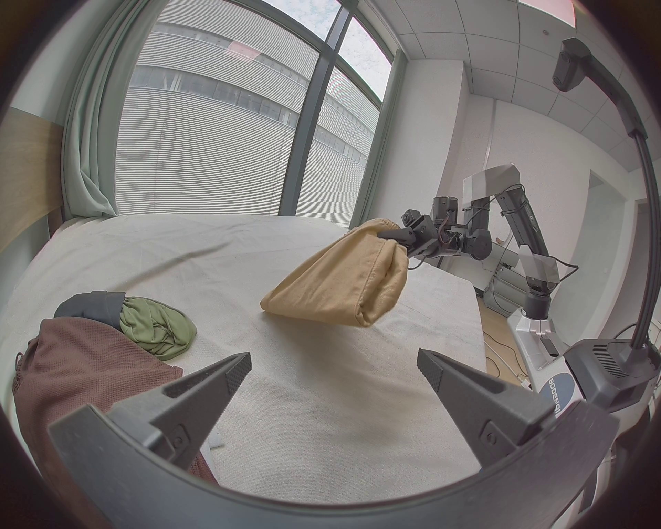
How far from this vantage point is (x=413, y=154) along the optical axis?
5.811 feet

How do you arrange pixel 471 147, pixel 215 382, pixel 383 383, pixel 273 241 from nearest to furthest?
pixel 215 382, pixel 383 383, pixel 273 241, pixel 471 147

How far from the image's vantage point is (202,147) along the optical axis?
826mm

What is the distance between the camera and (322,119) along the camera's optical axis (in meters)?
1.341

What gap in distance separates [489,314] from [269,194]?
2674 mm

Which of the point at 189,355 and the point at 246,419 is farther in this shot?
the point at 189,355

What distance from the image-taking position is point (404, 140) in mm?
1782

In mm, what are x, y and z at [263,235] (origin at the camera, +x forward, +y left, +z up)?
(799, 312, 137)

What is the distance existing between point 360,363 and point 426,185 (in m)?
2.131

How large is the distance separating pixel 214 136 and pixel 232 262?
3.252ft

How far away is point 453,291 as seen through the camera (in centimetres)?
75.2

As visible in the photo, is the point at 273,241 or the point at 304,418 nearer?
the point at 304,418

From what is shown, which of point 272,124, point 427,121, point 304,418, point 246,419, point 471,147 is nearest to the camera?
point 246,419

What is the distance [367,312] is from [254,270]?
1.253 feet

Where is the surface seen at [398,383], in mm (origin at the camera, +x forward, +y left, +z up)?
(261, -118, -206)

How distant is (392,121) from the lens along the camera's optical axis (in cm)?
178.1

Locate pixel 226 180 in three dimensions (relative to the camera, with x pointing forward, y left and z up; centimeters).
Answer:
(105.1, 71.8, 58.4)

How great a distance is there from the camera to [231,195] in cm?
113.3

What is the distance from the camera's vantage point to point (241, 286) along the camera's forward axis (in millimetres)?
400

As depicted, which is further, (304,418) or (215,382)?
(304,418)

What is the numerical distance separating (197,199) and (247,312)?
3.478 feet

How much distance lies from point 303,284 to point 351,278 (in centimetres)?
7.9

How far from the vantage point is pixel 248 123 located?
97.5cm
